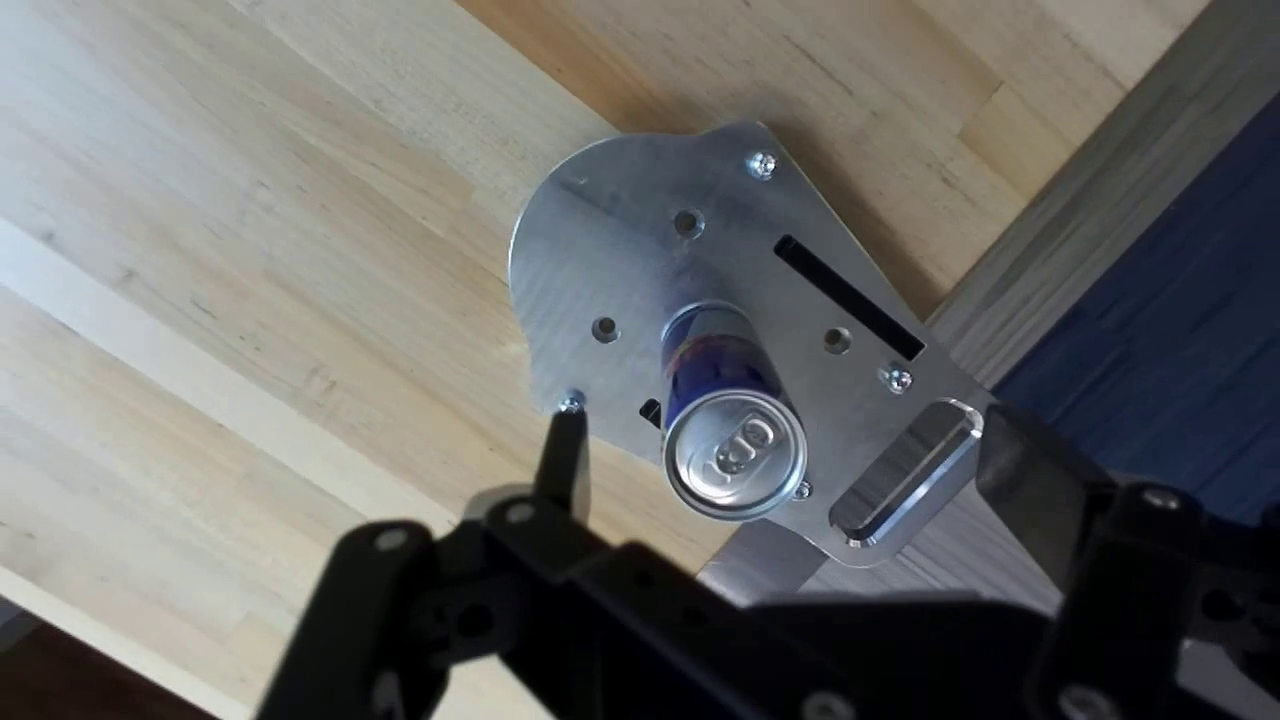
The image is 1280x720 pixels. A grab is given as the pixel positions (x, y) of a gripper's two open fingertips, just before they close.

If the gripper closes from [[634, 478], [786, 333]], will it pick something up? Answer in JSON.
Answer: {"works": true}

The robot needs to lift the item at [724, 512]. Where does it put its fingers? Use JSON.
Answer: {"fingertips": [[636, 451], [816, 398]]}

